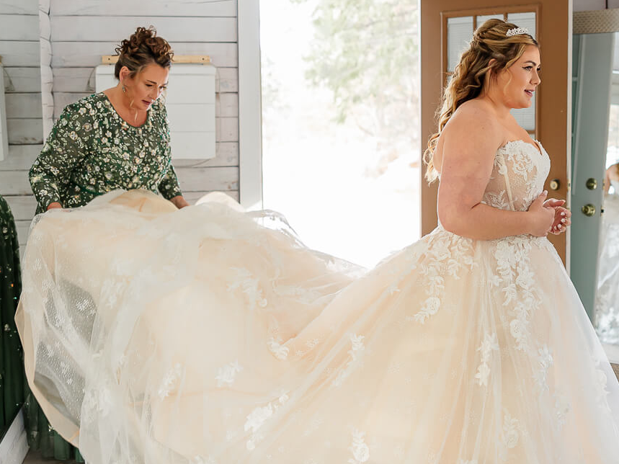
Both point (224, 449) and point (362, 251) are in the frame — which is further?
point (362, 251)

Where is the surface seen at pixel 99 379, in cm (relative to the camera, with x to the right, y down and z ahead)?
(-74, 52, 280)

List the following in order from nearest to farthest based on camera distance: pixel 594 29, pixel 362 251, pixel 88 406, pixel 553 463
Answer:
pixel 553 463
pixel 88 406
pixel 594 29
pixel 362 251

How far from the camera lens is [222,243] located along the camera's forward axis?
2.79m

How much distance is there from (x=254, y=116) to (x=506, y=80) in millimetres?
2038

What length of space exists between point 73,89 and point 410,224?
6.93 meters

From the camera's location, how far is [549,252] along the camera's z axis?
250 centimetres

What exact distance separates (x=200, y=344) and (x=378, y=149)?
28.1ft

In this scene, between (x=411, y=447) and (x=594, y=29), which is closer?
(x=411, y=447)

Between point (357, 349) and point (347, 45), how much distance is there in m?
8.62

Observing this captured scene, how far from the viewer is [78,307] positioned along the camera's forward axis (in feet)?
9.67

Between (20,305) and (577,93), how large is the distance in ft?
10.1

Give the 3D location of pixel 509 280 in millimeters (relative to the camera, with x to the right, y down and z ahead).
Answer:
(617, 150, 2390)

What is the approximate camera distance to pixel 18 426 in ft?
11.0

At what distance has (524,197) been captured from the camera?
2.46 metres

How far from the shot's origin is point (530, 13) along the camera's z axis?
4.05 metres

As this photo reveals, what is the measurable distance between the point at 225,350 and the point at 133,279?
448 mm

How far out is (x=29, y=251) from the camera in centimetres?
298

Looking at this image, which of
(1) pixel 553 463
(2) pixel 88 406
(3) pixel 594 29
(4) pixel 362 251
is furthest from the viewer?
(4) pixel 362 251

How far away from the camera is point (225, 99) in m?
4.28

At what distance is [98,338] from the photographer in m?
2.81

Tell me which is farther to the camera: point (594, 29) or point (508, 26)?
point (594, 29)

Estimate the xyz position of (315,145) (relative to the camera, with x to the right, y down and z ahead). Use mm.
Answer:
(95, -1232, 11085)
